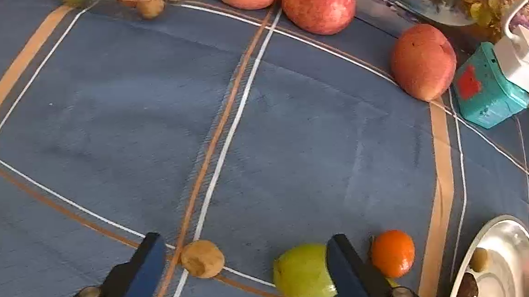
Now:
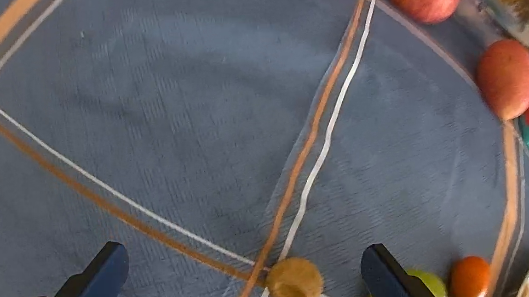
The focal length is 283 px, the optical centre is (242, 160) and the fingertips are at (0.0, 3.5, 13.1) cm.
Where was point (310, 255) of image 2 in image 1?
[215, 238]
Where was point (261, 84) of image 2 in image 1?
[172, 121]
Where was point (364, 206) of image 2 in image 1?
[262, 198]
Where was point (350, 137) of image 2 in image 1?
[245, 148]
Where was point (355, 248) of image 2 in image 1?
[256, 231]
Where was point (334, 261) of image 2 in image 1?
[238, 243]
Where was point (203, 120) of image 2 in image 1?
[132, 152]
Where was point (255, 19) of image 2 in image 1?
[167, 71]
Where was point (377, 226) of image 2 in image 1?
[277, 213]
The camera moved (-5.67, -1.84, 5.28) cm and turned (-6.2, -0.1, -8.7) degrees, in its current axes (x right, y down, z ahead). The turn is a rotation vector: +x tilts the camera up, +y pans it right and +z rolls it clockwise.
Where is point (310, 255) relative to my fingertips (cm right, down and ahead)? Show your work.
Same point in image 1: (215, 238)
Lens distortion: small
With the camera's turn undone = (215, 238) rotated by (6.2, 0.1, 8.7) degrees = (207, 201)
Shift in x = 207 - 310 = -103 px
Pixels from centre = 207 - 242 = -35 px
Depth = (focal length * move right - pixels from centre * move ahead) / shift = (283 * (-5.67) - (-35) * 5.28) / (-103) = (-1604.61 - (-184.8)) / (-103) = -1419.81 / (-103) = 13.8 cm
Right of the camera ≈ 3.5 cm
Down from the camera ≈ 4.9 cm
Offset = (right, down, depth) - fingertips = (3.5, 4.9, 13.8) - (0.0, 3.5, 13.1) = (3.5, 1.4, 0.7) cm
Between the fingers? maybe
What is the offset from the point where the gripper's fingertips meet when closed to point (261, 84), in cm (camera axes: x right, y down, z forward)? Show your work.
Same point in image 1: (172, 121)
Lens distortion: small
With the camera's turn undone = (172, 121) rotated by (6.2, 0.1, 8.7) degrees = (180, 79)
Shift in x = 180 - 261 = -81 px
Pixels from centre = 180 - 242 = -62 px
Depth = (focal length * move right - pixels from centre * move ahead) / shift = (283 * (-5.67) - (-62) * 5.28) / (-81) = (-1604.61 - (-327.36)) / (-81) = -1277.25 / (-81) = 15.8 cm
Right of the camera = (x - centre x) * depth / focal length = (261 - 242) * 15.8 / 283 = 1.1 cm
Down from the camera = (y - centre y) * depth / focal length = (84 - 160) * 15.8 / 283 = -4.2 cm
Offset = (right, down, depth) - fingertips = (1.1, -4.2, 15.8) - (0.0, 3.5, 13.1) = (1.1, -7.7, 2.7) cm
Between the fingers? no
